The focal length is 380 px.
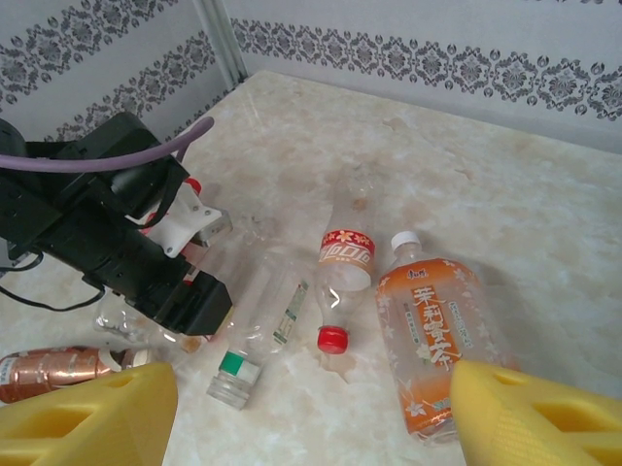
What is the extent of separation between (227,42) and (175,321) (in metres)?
0.665

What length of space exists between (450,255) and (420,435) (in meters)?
0.217

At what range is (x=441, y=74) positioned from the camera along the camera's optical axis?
57.5cm

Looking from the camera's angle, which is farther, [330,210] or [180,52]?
[180,52]

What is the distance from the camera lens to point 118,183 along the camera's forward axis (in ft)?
0.922

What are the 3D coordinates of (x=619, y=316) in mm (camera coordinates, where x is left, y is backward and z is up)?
(-301, -369, -78)

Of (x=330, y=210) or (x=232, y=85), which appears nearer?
(x=330, y=210)

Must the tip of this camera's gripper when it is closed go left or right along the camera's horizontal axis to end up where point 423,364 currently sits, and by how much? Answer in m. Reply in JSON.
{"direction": "right", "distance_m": 0.089}

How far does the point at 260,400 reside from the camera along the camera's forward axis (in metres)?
0.392

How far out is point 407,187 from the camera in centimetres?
52.7

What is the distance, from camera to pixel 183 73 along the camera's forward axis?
771 millimetres

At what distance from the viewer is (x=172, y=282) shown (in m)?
0.351

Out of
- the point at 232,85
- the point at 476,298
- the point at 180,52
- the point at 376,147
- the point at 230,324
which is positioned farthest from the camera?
the point at 232,85

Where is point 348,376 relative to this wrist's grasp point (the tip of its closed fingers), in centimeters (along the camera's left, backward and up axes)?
(-3.7, -29.6, -10.7)

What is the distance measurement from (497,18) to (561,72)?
0.105 m

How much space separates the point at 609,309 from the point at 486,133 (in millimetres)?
294

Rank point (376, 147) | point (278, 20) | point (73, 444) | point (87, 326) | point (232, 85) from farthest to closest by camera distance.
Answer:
point (232, 85)
point (278, 20)
point (376, 147)
point (87, 326)
point (73, 444)

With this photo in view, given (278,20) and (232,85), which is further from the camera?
(232,85)

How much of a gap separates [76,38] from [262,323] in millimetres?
550

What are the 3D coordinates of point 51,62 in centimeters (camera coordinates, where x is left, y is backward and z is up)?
(40.6, -59.0, 27.3)

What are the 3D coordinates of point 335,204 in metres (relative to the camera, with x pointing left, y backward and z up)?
(-0.034, -0.535, 0.046)

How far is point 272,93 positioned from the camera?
752 mm

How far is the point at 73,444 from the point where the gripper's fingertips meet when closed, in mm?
51

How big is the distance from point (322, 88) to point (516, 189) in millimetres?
405

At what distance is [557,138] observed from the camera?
535mm

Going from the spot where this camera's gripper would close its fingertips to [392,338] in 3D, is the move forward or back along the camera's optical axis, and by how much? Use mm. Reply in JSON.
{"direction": "forward", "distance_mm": 237}

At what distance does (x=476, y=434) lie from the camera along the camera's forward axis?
0.266ft
